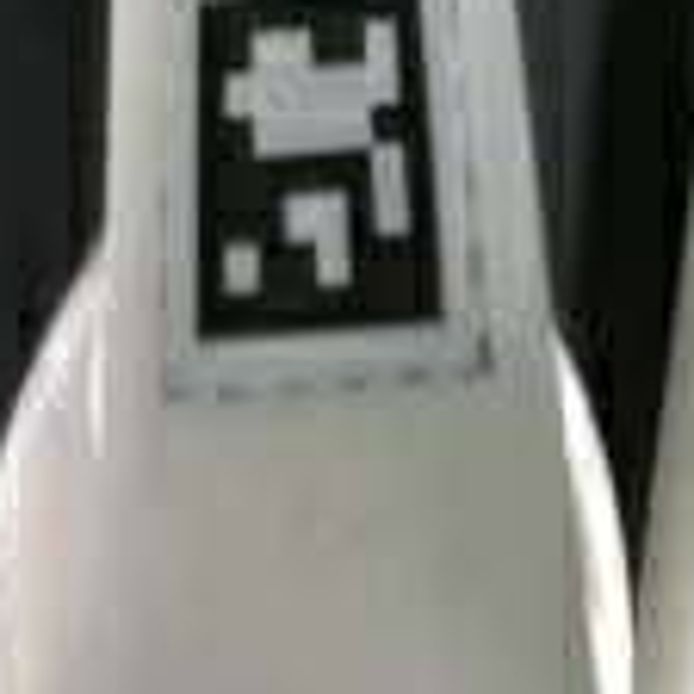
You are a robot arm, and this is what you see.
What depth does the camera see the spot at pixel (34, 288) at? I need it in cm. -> The camera is 17.0 cm from the spot at pixel (34, 288).
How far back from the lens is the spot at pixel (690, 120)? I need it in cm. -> The depth is 17.5 cm.
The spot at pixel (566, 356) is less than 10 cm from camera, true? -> No
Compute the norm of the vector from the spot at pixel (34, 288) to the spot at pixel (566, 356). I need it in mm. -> I'd say 95 mm.
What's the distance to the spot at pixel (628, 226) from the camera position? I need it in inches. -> It's 6.9 in away.
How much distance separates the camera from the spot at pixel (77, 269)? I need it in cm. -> 17.1 cm from the camera.
